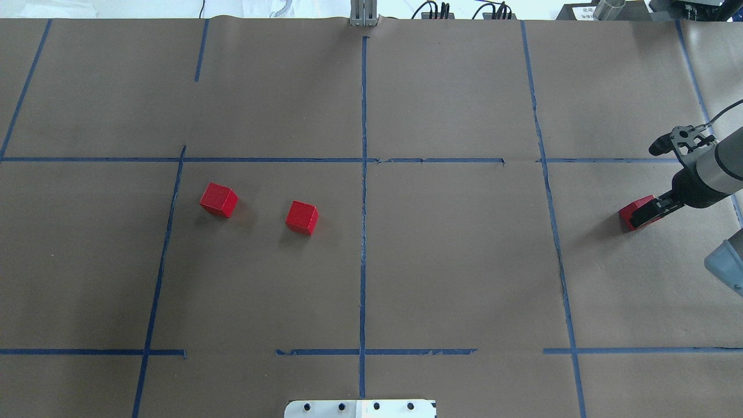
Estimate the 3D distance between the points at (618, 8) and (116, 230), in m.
1.334
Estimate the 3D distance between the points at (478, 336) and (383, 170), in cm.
38.8
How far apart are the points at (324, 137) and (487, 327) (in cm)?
53.0
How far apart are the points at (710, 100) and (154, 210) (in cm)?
128.7
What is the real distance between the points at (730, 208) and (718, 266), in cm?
39.8
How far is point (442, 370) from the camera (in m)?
0.745
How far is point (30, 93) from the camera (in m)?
0.945
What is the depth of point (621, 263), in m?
0.820
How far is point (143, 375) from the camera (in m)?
0.737
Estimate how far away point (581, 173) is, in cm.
89.1
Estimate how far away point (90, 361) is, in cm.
74.2
